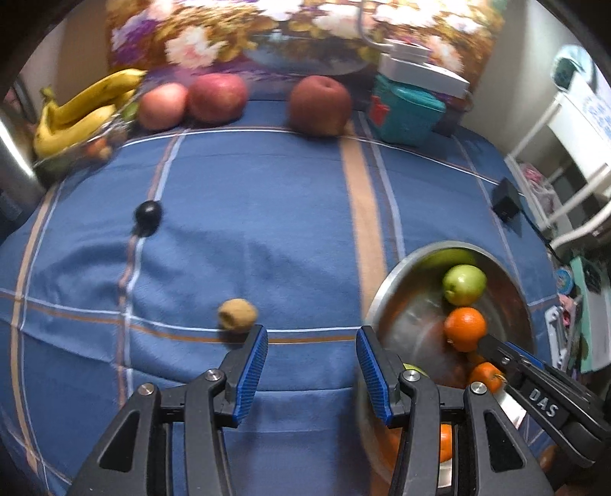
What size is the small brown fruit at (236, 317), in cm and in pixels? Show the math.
Actual size ≈ 2.4 cm
Edge pixels: (234, 332), (240, 298)
Size in pixels = √((240 − 234)² + (332 − 298)²) = 35 px
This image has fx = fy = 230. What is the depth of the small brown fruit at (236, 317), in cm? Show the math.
Distance = focal length × actual size / size in pixels = 230 × 2.4 / 35 = 15.8 cm
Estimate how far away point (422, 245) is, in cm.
21.2
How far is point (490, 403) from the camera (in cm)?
5.3
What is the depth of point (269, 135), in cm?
23.9
